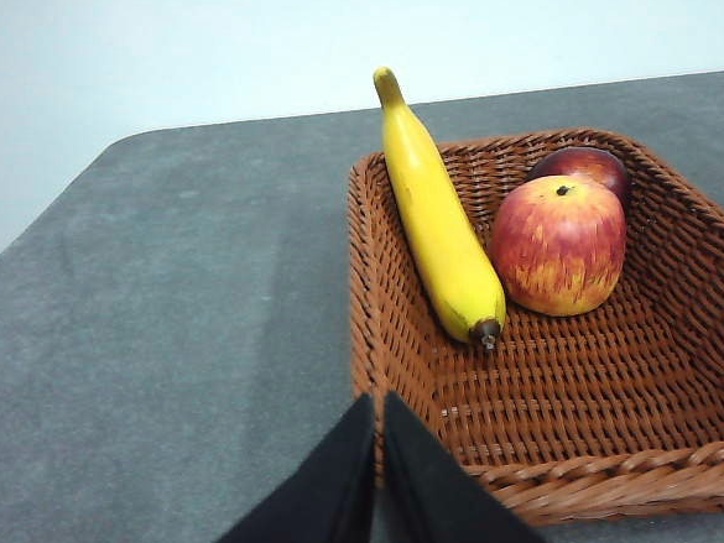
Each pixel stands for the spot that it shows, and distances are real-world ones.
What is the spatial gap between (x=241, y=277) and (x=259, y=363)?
96mm

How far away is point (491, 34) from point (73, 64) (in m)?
0.488

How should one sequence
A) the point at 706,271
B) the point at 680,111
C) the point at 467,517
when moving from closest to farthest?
the point at 467,517 → the point at 706,271 → the point at 680,111

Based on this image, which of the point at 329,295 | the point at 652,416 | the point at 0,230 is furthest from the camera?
the point at 0,230

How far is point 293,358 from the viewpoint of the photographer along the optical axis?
32.1 cm

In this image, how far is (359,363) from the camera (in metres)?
0.221

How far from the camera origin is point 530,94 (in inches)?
27.06

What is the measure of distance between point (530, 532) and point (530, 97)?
679 millimetres

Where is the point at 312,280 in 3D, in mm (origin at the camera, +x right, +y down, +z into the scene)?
(-34, 6, 387)

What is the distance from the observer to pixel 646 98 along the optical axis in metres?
0.631

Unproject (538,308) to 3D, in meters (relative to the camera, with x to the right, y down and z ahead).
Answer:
(0.097, 0.020, 0.304)

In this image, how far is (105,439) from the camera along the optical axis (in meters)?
0.285

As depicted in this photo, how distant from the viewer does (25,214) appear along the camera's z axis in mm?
764

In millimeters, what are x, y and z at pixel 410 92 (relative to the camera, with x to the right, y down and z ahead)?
(60, -221, 693)

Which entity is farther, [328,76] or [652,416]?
[328,76]

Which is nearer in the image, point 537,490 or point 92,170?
point 537,490

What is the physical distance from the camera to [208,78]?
679 mm

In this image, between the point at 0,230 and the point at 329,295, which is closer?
the point at 329,295

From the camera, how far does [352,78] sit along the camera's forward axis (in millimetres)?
683

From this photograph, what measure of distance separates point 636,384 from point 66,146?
70.6 cm

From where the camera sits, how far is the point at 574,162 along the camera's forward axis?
331 mm

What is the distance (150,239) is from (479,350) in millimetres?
297

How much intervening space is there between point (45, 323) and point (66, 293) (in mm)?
35
